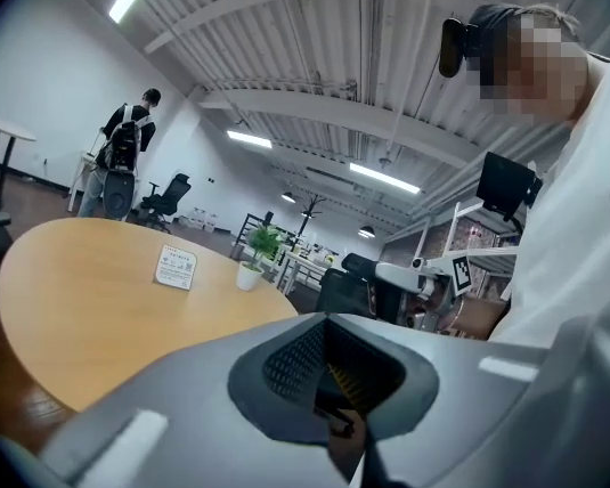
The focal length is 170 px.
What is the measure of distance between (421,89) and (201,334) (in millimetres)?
2757

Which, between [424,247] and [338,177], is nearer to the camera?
[424,247]

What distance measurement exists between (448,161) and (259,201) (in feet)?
16.872

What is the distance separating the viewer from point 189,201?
4.148 metres

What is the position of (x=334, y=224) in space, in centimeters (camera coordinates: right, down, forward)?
(86.9, -58.5, 497.5)

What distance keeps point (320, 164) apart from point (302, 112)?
1.951 metres

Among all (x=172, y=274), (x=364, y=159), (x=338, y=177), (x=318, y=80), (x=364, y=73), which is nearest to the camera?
(x=172, y=274)

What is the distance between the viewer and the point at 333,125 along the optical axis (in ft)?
9.022

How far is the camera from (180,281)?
1.669 ft

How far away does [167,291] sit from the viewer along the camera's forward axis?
466 millimetres

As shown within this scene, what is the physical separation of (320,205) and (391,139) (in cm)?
320.8

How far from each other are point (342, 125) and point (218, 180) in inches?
158.98

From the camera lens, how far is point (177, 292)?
49.3cm

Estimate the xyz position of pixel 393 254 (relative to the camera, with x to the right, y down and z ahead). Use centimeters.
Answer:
(259.6, 35.3, 466.3)

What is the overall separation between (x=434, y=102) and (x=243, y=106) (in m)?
3.150

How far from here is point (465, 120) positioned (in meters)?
1.294

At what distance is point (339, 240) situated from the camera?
500.0cm

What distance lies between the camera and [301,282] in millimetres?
3888

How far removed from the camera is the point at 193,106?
2.929 metres

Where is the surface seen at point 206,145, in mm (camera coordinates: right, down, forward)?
(-2639, -2521, 3845)

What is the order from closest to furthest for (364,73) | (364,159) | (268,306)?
(268,306)
(364,73)
(364,159)

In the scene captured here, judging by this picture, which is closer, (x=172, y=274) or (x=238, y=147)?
(x=172, y=274)

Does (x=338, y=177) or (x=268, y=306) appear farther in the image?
(x=338, y=177)
